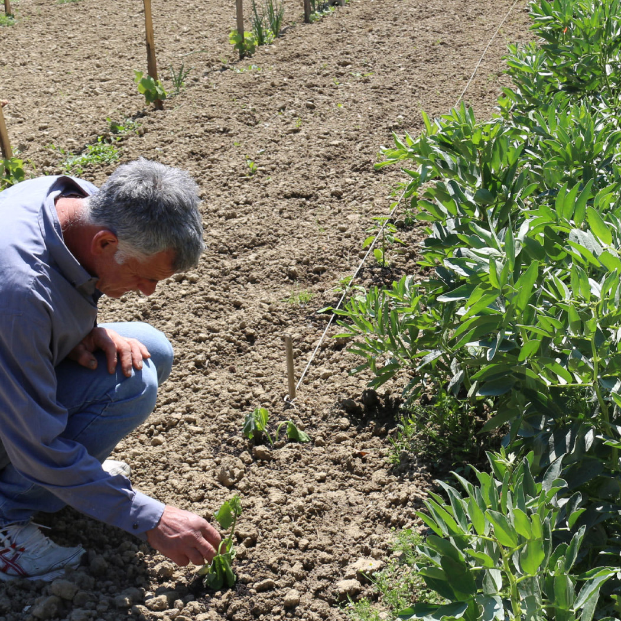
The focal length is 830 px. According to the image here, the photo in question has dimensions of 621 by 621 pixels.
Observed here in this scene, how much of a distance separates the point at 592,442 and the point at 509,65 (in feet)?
9.84

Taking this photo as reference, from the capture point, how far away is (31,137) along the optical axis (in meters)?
6.27

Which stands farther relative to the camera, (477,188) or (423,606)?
(477,188)

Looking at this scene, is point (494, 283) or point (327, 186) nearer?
point (494, 283)

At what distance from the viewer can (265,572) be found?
2.59m

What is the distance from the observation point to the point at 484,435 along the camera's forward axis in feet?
9.64

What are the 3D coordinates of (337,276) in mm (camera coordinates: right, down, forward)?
(140, -176, 4256)

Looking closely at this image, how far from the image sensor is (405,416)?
319 cm

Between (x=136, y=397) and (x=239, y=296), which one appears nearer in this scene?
(x=136, y=397)

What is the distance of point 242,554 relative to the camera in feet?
8.72

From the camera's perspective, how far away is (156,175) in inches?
95.6

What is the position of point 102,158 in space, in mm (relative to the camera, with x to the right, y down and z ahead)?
(-1417, -1036, 5725)

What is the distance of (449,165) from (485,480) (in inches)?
65.2

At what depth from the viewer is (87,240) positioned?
98.4 inches

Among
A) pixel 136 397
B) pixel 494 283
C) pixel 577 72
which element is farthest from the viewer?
pixel 577 72

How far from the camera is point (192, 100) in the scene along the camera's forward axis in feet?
22.4

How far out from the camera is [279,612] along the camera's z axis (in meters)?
2.47

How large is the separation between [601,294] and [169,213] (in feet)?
4.06

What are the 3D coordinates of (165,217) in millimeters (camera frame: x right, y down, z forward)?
(-407, -261, 2355)

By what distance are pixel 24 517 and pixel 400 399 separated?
1.47 m

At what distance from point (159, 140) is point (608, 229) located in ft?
15.3

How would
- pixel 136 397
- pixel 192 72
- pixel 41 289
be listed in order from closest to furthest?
pixel 41 289
pixel 136 397
pixel 192 72

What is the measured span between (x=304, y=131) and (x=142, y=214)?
3.89 metres
